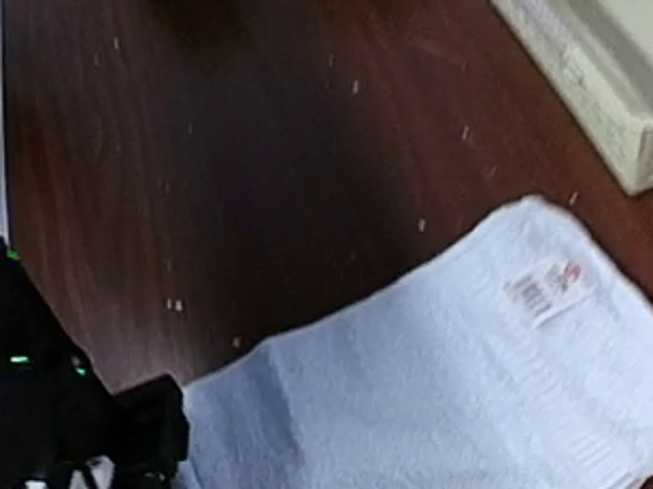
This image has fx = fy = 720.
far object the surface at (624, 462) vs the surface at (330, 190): The surface at (330, 190).
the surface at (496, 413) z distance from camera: 365 millimeters.
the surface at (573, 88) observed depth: 405 millimeters.
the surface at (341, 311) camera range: 416 millimeters.
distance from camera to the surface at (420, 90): 479 millimeters.
